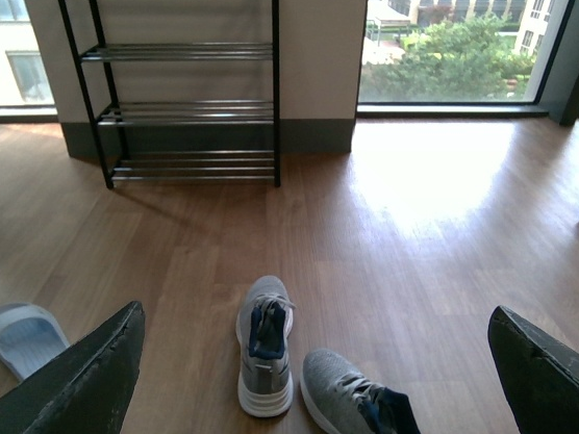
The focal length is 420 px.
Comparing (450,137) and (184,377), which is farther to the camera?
(450,137)

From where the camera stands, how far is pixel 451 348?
0.720m

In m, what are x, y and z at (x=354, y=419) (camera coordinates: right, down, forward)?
(0.082, 0.255, 0.514)

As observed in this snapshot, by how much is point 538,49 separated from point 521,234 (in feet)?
3.605

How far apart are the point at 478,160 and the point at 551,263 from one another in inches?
21.30

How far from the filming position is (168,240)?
97.1 cm

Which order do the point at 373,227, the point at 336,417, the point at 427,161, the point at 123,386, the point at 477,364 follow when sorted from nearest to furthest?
1. the point at 123,386
2. the point at 336,417
3. the point at 477,364
4. the point at 373,227
5. the point at 427,161

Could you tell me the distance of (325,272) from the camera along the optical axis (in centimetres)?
88.5

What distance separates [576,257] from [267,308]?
0.760 meters

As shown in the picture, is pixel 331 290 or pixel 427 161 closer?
pixel 331 290

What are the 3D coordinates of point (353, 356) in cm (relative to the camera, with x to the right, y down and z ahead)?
(10.9, 23.8, 70.3)

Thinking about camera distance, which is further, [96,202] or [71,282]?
[96,202]

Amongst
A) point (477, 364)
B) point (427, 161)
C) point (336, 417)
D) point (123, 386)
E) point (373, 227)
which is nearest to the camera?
point (123, 386)

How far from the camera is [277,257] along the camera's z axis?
924mm

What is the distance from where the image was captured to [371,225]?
3.413ft

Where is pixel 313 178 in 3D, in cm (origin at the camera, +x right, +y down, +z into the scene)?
(7.3, -11.5, 125.2)

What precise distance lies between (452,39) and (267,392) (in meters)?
1.603

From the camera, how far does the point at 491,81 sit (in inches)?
69.59

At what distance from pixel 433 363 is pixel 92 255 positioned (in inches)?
29.14

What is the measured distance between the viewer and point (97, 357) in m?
0.076

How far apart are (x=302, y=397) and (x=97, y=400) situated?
61.3cm

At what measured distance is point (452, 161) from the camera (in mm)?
1366

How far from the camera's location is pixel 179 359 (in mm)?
693
